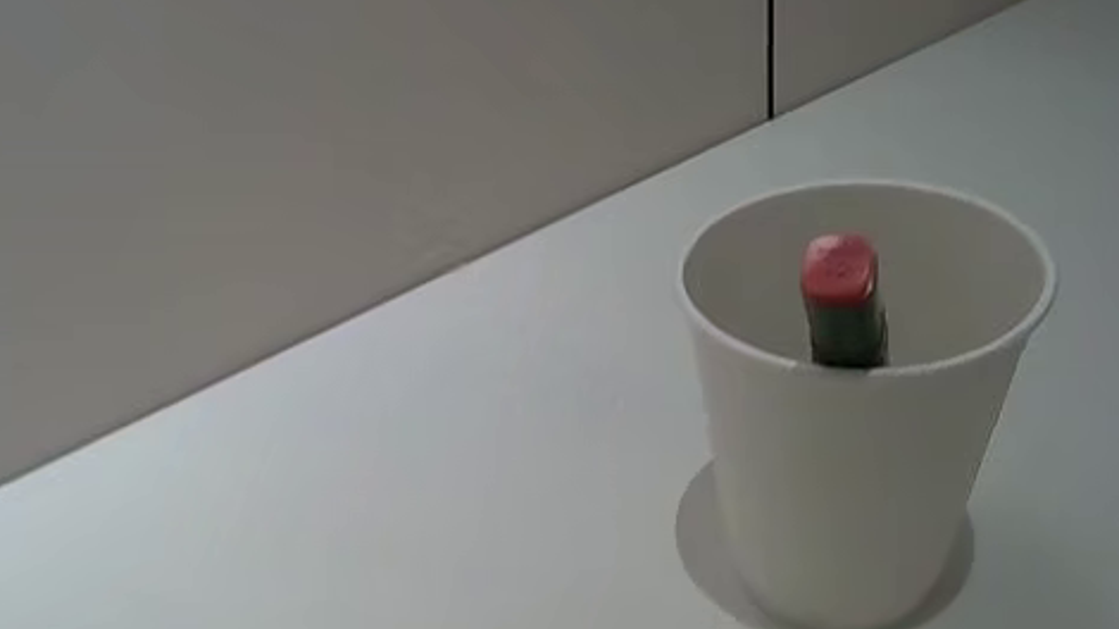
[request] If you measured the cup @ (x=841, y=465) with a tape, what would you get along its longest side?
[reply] Approx. 0.125 meters.
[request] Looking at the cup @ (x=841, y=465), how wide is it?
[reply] Approx. 0.079 meters.
